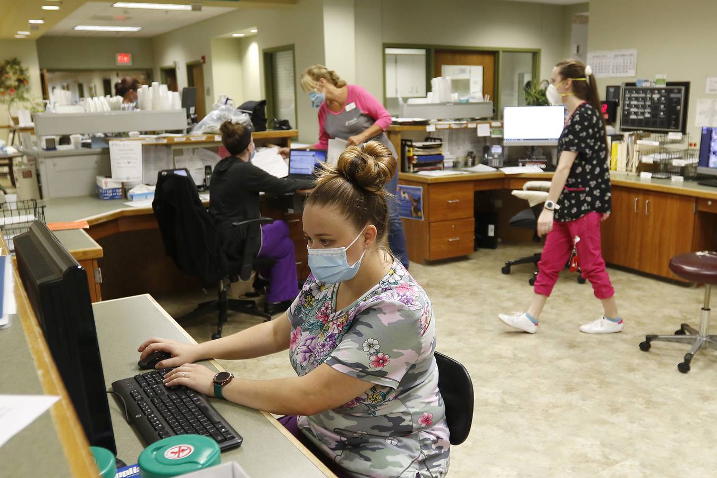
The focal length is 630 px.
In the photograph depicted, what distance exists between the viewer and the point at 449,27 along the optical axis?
8506 millimetres

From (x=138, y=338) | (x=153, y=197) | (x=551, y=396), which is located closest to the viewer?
(x=138, y=338)

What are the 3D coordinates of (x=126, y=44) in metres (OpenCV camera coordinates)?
(-4.68, -3.93, 12.75)

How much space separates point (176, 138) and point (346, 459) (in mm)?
3375

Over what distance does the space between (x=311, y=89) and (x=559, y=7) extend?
6475 mm

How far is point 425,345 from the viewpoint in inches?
51.3

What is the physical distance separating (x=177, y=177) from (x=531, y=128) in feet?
10.4

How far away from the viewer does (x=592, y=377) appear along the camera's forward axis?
10.0 feet

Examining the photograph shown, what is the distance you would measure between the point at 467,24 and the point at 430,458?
8.22m

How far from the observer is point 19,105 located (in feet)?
38.1

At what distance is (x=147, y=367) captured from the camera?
1.52 m

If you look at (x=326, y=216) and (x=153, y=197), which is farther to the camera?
(x=153, y=197)

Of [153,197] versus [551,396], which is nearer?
[551,396]

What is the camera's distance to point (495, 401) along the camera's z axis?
2.83 meters

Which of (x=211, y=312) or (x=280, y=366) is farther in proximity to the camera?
(x=211, y=312)

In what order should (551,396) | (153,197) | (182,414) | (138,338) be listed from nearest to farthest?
(182,414) < (138,338) < (551,396) < (153,197)

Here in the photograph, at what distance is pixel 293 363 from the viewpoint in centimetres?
146

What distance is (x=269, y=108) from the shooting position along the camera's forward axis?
920 centimetres

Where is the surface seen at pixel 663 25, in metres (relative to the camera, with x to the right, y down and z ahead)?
(2.55, -1.78, 5.26)

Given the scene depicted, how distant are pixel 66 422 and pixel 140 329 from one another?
124 centimetres

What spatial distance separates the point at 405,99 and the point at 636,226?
4467 millimetres

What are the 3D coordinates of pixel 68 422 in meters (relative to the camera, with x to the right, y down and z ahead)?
(-0.27, 0.17, 0.59)

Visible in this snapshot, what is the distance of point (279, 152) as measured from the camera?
4.56 metres
